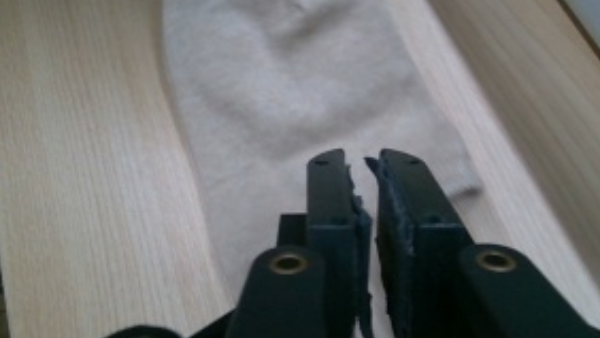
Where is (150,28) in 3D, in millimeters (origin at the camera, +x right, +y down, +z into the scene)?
(-59, -56, 184)

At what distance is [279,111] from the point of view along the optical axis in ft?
0.528

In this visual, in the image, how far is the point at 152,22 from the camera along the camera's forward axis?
0.185 meters

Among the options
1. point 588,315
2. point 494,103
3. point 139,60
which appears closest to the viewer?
point 588,315

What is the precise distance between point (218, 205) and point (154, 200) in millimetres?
23

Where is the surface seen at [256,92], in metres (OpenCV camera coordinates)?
(-0.015, -0.027, 0.164)

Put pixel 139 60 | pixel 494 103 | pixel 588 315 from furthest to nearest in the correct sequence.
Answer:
pixel 139 60
pixel 494 103
pixel 588 315

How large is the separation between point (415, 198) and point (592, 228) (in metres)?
0.106

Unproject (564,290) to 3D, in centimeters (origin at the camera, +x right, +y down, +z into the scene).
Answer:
(8.1, 3.7, 13.8)

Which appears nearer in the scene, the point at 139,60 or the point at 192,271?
the point at 192,271

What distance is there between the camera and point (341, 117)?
16.0 cm

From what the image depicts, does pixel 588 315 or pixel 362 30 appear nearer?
pixel 588 315

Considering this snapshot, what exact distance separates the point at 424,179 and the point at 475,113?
9.5cm

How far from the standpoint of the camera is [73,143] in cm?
17.2

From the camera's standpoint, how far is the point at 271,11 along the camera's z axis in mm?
165

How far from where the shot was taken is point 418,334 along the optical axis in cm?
6.6

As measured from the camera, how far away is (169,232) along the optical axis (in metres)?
0.157

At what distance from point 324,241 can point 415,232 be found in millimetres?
13

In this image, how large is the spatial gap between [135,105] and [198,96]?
0.025m

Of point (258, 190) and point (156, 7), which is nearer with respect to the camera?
point (258, 190)

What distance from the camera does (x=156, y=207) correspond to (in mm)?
161

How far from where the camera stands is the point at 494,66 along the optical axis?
163 mm

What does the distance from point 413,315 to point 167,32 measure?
0.149 m
